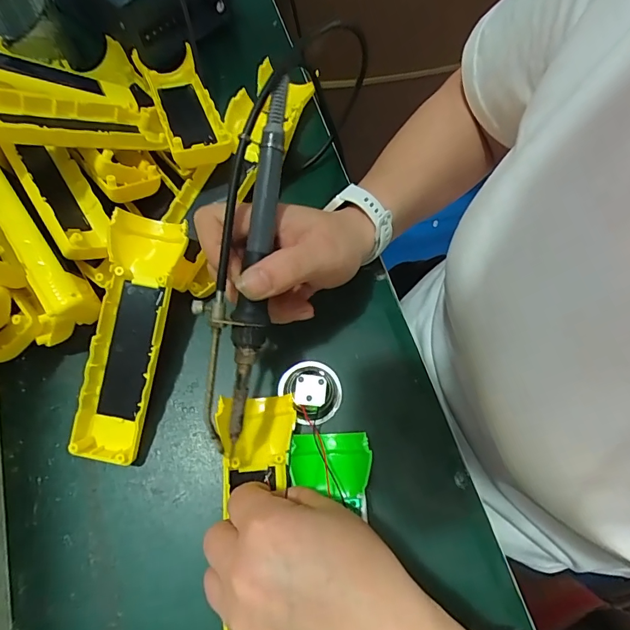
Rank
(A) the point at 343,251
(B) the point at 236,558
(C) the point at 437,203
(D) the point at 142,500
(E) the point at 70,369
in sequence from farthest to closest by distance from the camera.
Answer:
(C) the point at 437,203, (E) the point at 70,369, (D) the point at 142,500, (A) the point at 343,251, (B) the point at 236,558

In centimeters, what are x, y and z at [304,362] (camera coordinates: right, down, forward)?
(-0.7, 3.5, 31.0)

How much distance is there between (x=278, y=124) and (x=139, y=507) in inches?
10.02

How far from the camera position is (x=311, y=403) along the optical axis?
0.280 metres

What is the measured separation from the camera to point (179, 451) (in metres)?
0.290

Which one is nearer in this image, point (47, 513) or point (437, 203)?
point (47, 513)

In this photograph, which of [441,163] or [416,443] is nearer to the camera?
[416,443]

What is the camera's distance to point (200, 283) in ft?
1.035

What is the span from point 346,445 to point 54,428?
20.3 centimetres

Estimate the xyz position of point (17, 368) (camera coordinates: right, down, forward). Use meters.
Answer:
(-0.217, 0.039, 0.307)

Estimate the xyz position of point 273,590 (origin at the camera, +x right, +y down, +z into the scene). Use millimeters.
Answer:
(-18, 117, 179)

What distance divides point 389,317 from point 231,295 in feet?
0.444

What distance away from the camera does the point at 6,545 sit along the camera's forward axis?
0.270 m

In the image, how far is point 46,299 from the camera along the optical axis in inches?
10.26

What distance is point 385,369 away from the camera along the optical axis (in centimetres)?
31.5

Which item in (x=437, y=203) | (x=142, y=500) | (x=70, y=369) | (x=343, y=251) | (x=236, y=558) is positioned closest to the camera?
(x=236, y=558)

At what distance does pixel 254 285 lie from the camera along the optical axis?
222 mm

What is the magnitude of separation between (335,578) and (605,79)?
0.256 metres

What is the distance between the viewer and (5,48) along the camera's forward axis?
0.344 m

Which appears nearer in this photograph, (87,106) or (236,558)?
(236,558)

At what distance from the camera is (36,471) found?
0.284 m

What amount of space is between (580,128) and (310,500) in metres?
0.231

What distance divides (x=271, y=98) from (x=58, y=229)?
0.526 ft
